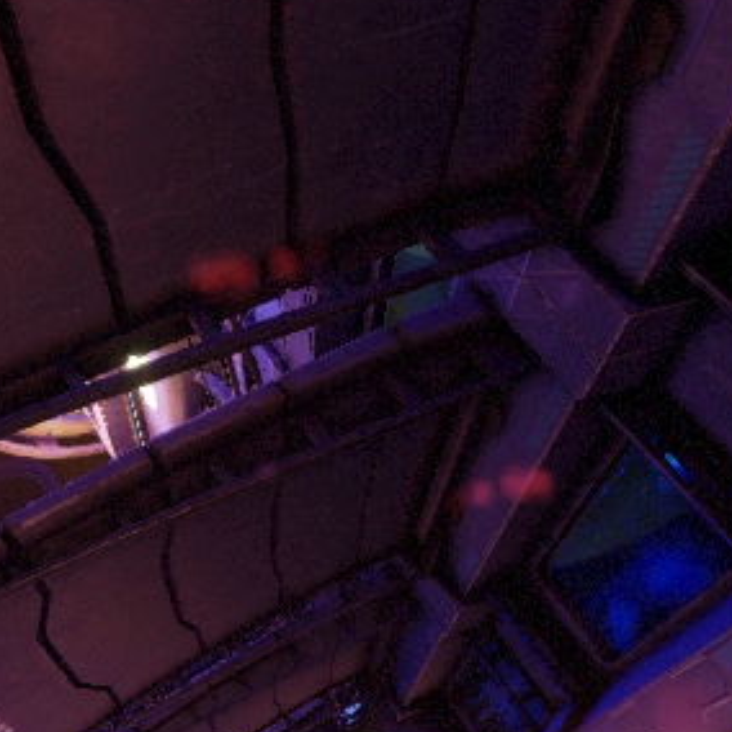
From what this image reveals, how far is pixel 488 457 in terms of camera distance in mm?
6828

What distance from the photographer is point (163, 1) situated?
2654 mm

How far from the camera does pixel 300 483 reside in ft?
20.0

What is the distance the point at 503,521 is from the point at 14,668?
3.93 metres

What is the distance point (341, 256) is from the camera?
413 centimetres

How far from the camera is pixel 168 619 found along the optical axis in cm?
662

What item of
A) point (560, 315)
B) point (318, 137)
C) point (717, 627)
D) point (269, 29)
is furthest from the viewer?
point (717, 627)

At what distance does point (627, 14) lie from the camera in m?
3.51

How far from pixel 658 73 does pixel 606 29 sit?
1.22ft

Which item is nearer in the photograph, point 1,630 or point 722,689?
point 1,630

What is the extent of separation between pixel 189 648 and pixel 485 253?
506 centimetres

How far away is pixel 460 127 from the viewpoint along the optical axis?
3940 millimetres

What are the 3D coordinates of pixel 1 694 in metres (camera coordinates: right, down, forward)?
(-2.47, 2.25, 5.65)

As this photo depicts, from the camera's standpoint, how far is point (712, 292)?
4.27 metres

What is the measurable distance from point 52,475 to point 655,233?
211 feet

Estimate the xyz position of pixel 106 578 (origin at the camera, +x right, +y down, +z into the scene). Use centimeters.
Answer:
(-168, 140, 540)

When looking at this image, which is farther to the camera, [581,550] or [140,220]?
[581,550]

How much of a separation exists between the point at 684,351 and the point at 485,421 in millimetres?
1837

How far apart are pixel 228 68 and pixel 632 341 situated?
2848 mm

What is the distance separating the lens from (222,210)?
350cm

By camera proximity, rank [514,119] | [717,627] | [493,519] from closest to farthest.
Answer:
1. [514,119]
2. [717,627]
3. [493,519]

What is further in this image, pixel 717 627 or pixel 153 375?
pixel 717 627

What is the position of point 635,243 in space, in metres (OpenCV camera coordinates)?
(1.45, -0.65, 4.40)
